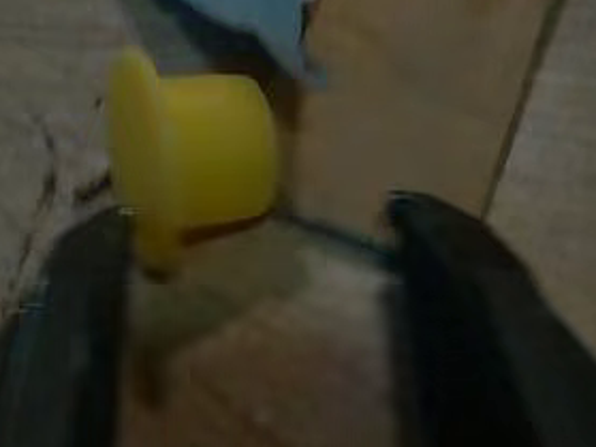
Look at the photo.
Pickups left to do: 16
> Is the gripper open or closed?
It is open.
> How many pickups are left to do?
16 pickups
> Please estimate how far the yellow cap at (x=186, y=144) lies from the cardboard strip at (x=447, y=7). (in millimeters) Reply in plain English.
The actual distance between the yellow cap at (x=186, y=144) and the cardboard strip at (x=447, y=7) is close to 54 millimetres.
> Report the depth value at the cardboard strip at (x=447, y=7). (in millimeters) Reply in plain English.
The camera is separated from the cardboard strip at (x=447, y=7) by 139 millimetres.
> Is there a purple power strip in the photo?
No, there is no purple power strip in view.
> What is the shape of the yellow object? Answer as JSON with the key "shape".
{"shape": "short cylinder with a wider round rim at one end"}
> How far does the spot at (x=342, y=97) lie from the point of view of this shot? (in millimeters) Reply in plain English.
The estimated depth of the spot at (x=342, y=97) from the camera is 131 millimetres.
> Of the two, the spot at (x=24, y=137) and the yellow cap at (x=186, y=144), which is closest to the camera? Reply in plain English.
Comparing the spot at (x=24, y=137) and the yellow cap at (x=186, y=144), the smaller distance from the camera belongs to the yellow cap at (x=186, y=144).
